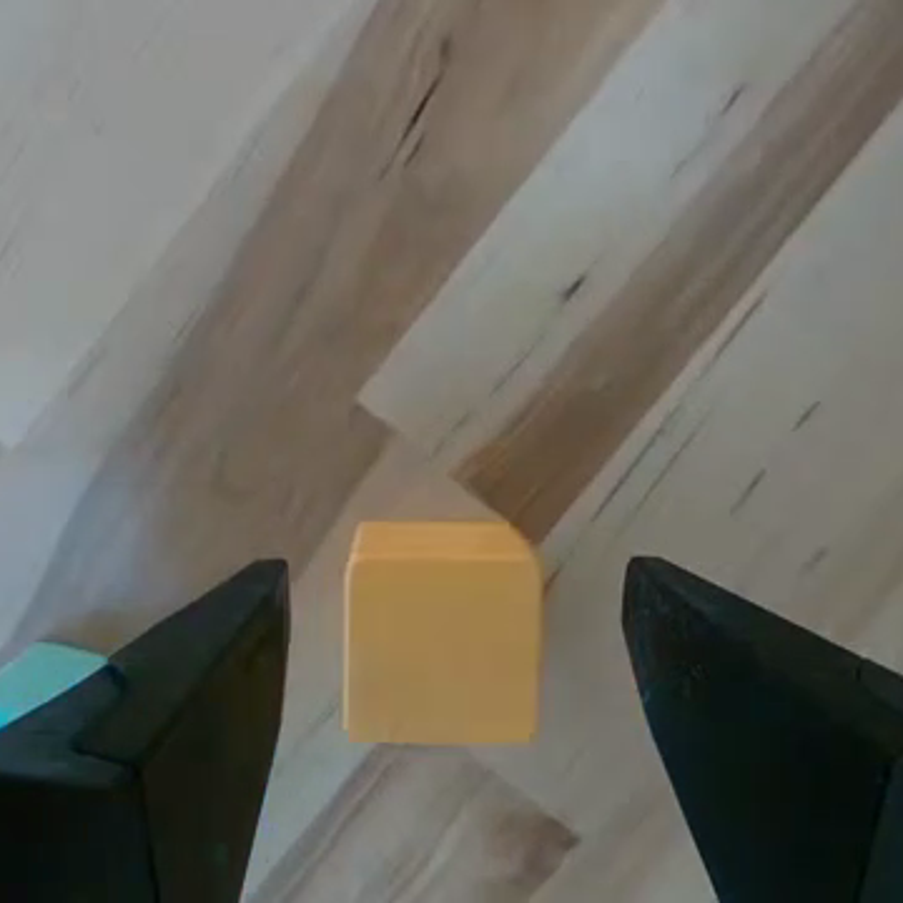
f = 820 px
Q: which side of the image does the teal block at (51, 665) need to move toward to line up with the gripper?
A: right
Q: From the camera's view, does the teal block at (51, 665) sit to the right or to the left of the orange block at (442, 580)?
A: left
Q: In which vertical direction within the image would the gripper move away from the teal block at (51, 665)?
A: up
